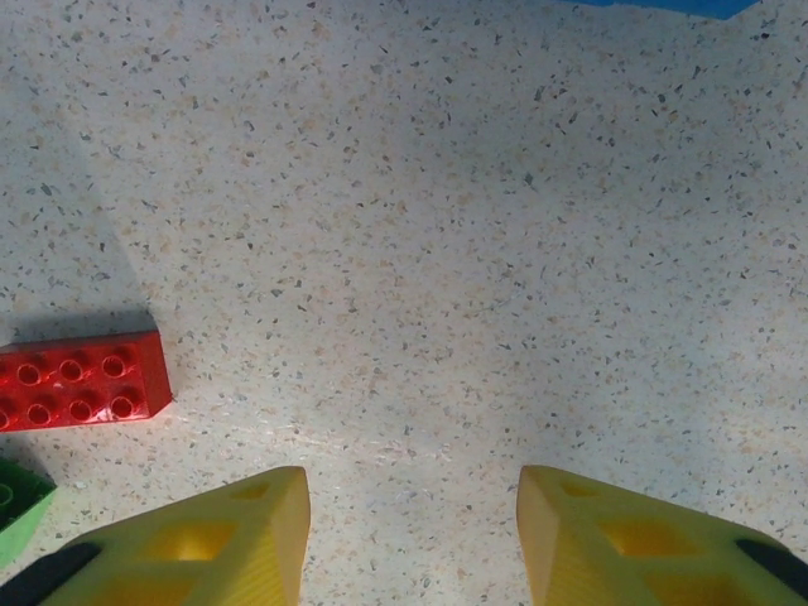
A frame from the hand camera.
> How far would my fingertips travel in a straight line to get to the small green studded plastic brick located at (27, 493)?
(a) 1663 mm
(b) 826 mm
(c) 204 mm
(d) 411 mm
(c)
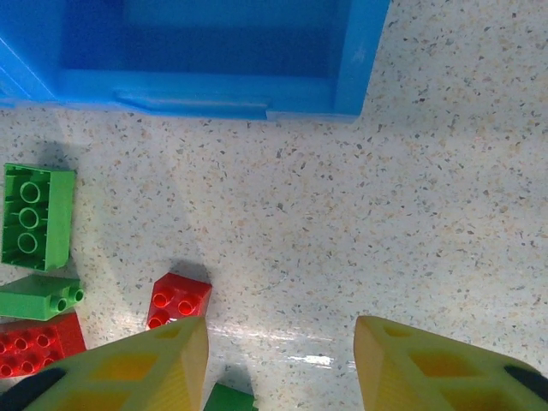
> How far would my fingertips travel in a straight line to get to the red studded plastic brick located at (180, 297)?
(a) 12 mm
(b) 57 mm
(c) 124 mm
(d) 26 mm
(c)
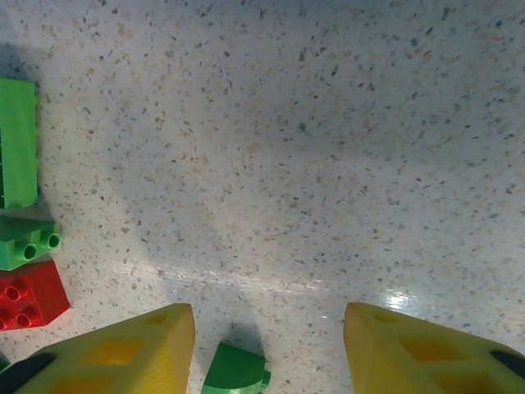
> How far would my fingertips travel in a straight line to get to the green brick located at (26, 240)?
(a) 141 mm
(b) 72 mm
(a)
